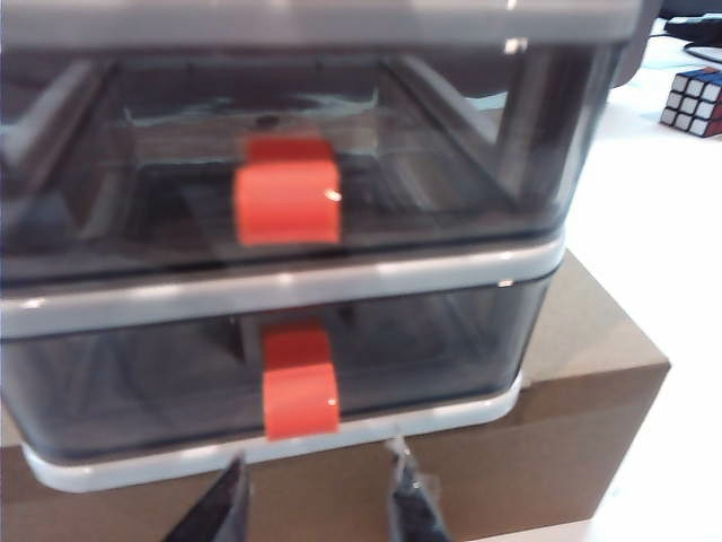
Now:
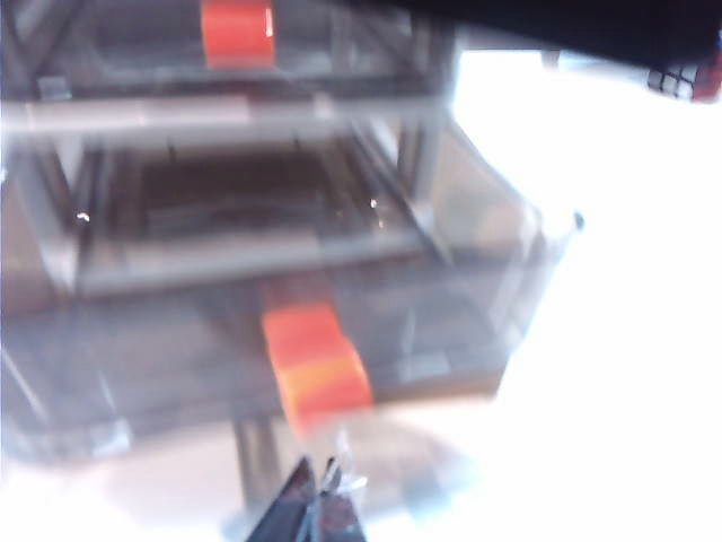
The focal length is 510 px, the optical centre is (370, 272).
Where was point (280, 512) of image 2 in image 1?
on the gripper
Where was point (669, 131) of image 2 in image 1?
[705, 172]
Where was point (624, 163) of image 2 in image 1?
[668, 210]
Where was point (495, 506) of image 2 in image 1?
out of view
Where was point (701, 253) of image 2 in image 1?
out of view
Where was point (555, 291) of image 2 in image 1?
hidden
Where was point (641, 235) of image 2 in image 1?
[706, 293]
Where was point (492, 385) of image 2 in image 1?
[589, 492]
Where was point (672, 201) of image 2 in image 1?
out of view
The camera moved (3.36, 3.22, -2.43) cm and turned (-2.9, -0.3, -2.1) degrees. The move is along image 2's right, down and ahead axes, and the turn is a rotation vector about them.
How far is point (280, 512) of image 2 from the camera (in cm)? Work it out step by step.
Match in image 1: it moves with the camera, so can't triangulate
Depth ≈ 8.1 cm
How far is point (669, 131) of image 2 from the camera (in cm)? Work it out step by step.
Match in image 1: (705, 172)
Lens distortion: small
Without the rotation = (705, 172) rotated by (2.9, 0.3, 2.1) degrees = (716, 157)
Shift in x = 716 - 669 = 47 px
Pixels from centre = 716 - 370 = 346 px
Depth = (focal length · move right - pixels from centre · move ahead) / shift = (510 · 3.36 - 346 · (-2.43)) / 47 = (1713.6 - (-840.78)) / 47 = 2554.38 / 47 = 54.3 cm
